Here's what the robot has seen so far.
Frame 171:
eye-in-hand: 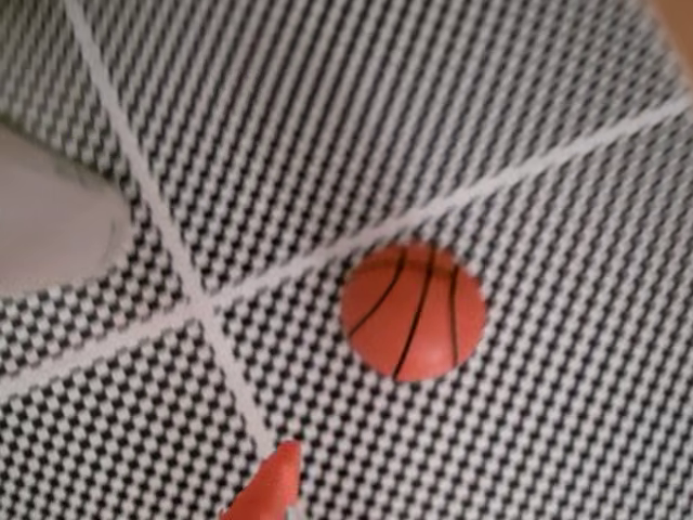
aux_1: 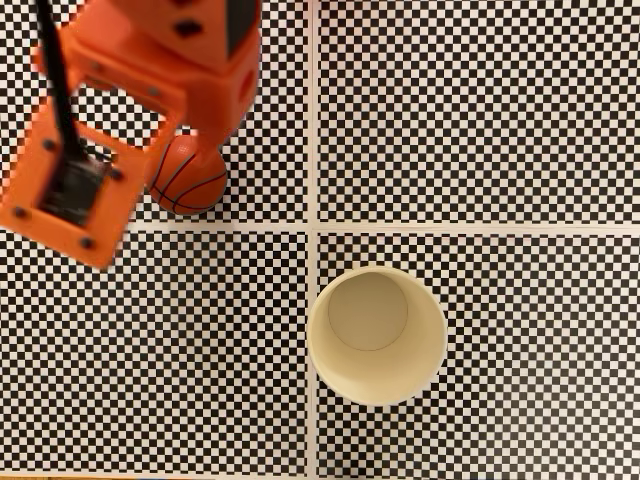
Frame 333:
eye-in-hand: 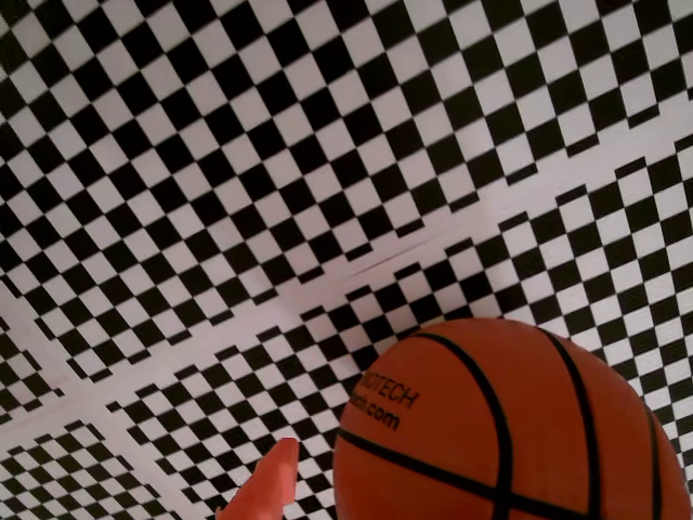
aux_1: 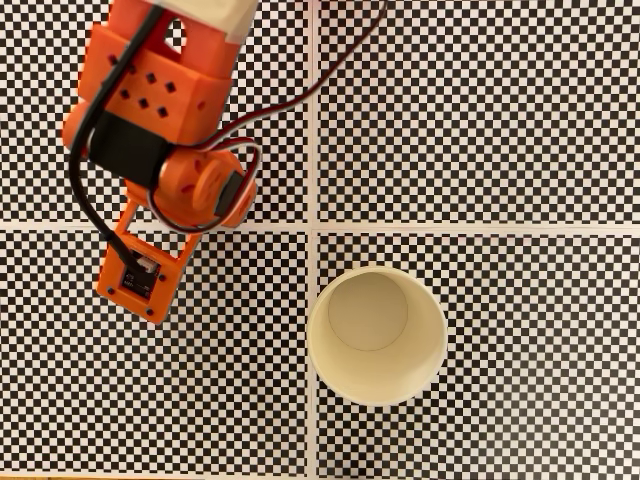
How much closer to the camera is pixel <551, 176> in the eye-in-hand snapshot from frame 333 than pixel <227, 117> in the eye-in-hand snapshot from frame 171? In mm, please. 96 millimetres.
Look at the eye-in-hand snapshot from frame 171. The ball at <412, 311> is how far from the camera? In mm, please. 138 millimetres.
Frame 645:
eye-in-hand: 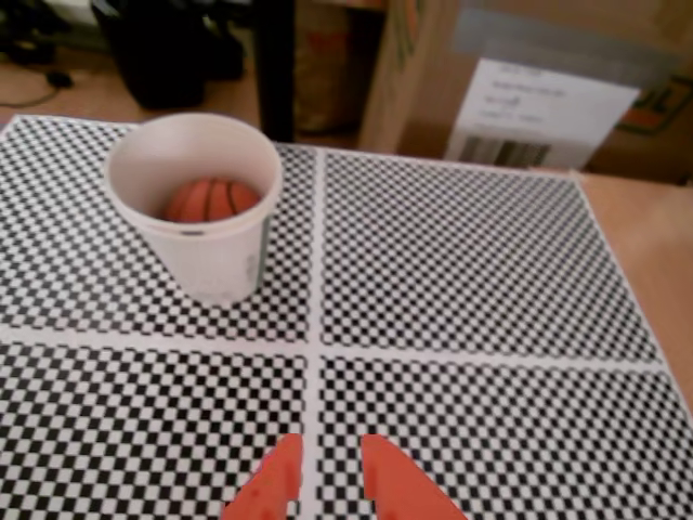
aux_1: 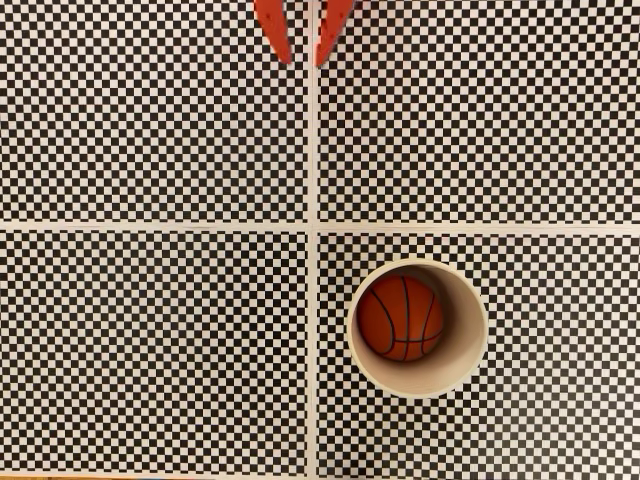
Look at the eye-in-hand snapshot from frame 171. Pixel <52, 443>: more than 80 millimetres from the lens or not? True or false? True.
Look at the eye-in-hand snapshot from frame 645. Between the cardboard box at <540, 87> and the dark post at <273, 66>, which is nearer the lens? The dark post.
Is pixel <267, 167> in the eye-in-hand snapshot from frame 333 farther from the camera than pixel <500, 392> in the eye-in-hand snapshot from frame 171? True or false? False.
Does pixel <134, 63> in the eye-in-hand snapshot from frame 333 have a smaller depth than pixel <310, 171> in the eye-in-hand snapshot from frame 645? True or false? True.
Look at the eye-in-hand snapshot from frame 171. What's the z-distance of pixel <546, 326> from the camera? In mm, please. 194 millimetres.
